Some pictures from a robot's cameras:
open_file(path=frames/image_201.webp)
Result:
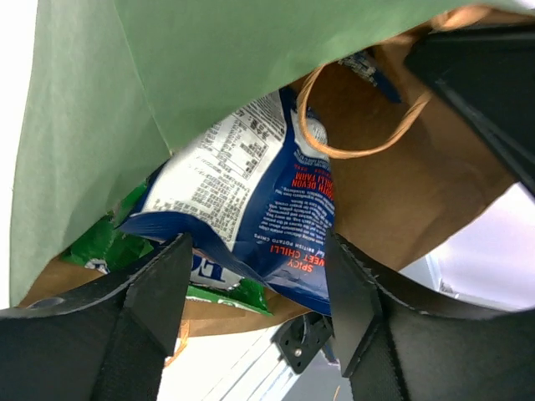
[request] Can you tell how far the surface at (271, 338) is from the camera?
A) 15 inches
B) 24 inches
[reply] A)
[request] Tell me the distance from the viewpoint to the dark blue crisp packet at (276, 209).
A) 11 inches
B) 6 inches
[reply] B)
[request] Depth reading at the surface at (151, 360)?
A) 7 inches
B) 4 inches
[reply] B)
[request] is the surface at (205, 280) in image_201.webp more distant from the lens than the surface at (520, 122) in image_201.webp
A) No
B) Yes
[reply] B)
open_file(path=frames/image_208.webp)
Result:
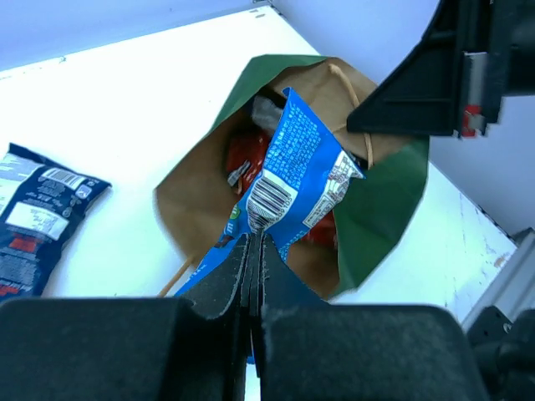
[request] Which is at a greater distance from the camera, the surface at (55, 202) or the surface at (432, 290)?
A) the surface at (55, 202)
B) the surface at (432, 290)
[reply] B)
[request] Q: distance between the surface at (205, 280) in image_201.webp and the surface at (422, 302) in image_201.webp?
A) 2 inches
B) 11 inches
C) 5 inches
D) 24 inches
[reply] C)
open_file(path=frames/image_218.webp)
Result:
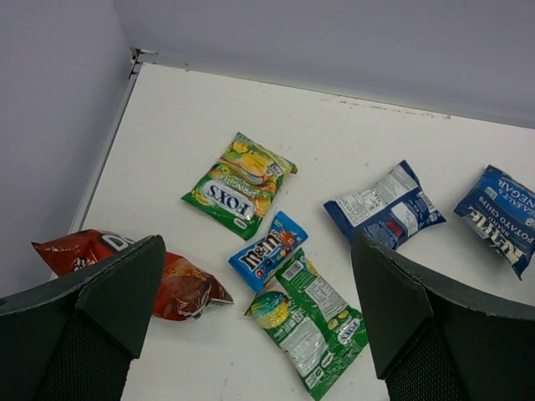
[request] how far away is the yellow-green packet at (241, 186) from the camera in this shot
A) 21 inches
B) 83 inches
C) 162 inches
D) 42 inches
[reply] A)
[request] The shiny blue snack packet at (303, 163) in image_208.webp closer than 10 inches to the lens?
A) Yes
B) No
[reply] A)
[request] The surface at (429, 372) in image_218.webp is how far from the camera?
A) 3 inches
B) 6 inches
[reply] A)
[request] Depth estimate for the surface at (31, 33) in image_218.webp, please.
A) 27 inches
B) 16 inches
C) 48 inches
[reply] B)
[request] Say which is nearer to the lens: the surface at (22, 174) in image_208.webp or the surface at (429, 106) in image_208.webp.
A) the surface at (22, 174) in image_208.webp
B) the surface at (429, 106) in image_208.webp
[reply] B)
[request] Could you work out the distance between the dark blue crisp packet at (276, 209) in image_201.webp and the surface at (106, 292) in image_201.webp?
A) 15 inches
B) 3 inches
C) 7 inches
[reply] B)
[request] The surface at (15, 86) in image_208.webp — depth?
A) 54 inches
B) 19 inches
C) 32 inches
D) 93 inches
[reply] B)
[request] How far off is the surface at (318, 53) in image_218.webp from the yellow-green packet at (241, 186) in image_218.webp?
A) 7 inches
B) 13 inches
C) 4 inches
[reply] B)
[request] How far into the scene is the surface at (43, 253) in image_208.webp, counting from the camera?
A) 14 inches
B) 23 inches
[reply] A)
